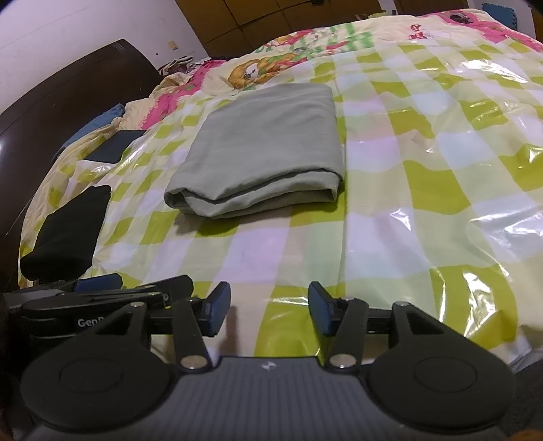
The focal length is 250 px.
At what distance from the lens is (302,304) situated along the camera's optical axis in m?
0.161

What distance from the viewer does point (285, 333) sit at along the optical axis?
0.497ft

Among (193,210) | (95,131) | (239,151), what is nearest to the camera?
(193,210)

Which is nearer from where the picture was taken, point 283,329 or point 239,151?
point 283,329

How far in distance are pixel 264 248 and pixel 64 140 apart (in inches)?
44.46

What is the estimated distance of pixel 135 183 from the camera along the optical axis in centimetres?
46.4

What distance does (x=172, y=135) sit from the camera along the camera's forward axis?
55.1 cm

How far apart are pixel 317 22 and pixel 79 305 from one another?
7.696ft

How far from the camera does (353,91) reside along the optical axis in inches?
12.94

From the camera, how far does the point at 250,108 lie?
0.333 m

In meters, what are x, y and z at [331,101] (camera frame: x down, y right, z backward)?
(-0.168, 0.084, -0.296)

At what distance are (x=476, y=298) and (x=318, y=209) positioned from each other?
14.3 centimetres

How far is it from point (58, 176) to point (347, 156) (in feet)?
2.630

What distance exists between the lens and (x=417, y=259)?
142mm

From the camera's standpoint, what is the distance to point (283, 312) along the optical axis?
0.532ft

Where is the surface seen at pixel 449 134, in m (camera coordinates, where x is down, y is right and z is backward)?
(-0.100, 0.193, -0.204)

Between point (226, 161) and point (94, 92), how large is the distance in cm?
122.8

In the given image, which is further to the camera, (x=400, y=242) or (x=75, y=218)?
(x=75, y=218)

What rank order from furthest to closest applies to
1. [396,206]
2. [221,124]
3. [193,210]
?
[221,124]
[193,210]
[396,206]

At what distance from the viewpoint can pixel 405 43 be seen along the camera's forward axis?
0.407 metres

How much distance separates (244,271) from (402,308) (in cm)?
13.9

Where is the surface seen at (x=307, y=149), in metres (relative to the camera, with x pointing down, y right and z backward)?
(-0.078, 0.040, -0.242)

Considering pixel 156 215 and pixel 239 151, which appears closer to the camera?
pixel 239 151
